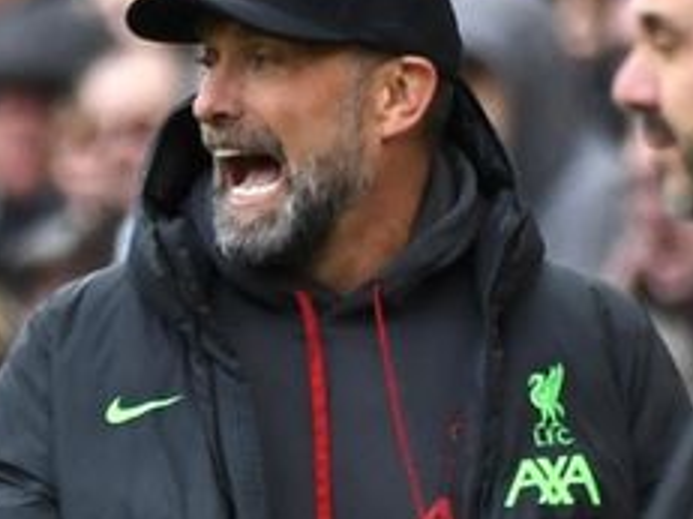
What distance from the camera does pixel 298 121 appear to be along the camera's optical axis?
513 inches

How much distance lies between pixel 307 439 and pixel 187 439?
0.18 meters

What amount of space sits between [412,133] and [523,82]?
29.2 ft

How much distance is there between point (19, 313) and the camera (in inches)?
963

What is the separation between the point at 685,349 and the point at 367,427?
358 inches

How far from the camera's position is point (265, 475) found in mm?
12794

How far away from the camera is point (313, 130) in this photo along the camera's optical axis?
42.8ft

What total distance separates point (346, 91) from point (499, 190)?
393 mm

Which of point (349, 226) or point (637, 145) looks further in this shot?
point (637, 145)

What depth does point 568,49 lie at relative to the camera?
2473 centimetres

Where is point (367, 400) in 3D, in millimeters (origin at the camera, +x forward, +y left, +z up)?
(12968, -25, -165)

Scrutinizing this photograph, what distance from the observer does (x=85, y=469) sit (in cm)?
1286

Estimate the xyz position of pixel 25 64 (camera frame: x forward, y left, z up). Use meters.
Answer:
(26.68, 0.77, 0.47)

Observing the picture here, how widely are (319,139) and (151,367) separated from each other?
1.18 ft

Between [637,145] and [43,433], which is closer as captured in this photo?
[43,433]

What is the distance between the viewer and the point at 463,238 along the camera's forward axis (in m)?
13.1

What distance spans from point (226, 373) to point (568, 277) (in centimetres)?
65

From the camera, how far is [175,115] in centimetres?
1337

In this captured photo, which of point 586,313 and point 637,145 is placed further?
point 637,145

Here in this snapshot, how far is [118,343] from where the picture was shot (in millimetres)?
12991

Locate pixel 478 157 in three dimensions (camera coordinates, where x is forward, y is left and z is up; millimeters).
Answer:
(13449, -160, 124)
